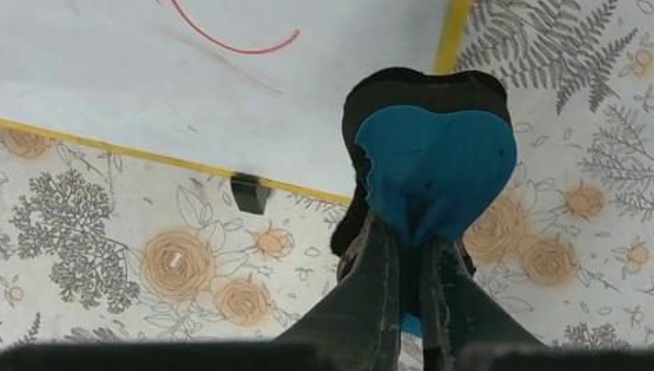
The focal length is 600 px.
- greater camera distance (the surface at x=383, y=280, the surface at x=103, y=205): The surface at x=103, y=205
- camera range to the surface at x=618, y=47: 297 millimeters
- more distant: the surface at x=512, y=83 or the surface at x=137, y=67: The surface at x=512, y=83
